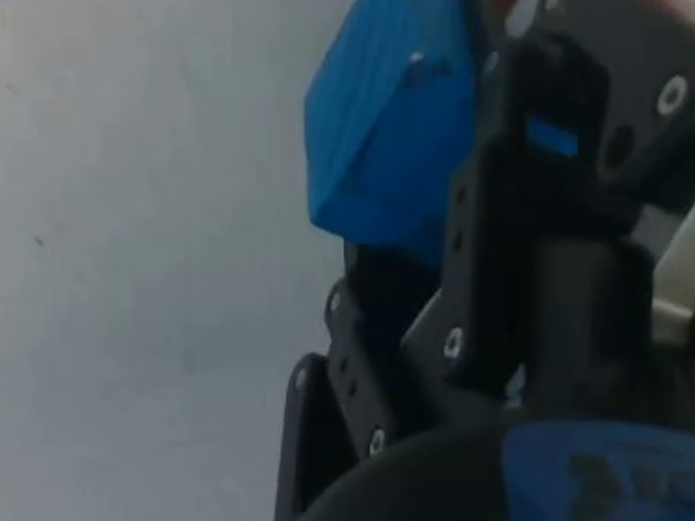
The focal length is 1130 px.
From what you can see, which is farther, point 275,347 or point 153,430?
point 153,430

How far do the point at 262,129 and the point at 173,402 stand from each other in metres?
0.157

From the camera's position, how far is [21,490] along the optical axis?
54.4 centimetres

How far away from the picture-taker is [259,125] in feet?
1.286

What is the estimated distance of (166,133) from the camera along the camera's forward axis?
395 millimetres

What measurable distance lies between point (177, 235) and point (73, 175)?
0.045 metres

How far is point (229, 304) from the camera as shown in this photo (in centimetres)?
45.3

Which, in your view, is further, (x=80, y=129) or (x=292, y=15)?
(x=80, y=129)

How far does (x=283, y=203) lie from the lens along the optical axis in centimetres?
41.6

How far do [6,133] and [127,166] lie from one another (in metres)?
0.043

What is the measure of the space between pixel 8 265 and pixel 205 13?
14.2 centimetres

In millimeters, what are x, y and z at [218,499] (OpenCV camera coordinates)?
(-63, 116, 545)

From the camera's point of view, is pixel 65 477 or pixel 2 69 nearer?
pixel 2 69

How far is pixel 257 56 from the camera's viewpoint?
37.4 cm

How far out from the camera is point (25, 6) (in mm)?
362

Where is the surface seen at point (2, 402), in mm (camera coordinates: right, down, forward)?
(-153, 63, 499)

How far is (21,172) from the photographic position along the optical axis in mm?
408

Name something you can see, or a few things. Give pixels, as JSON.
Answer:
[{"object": "blue cube", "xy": [389, 131]}]
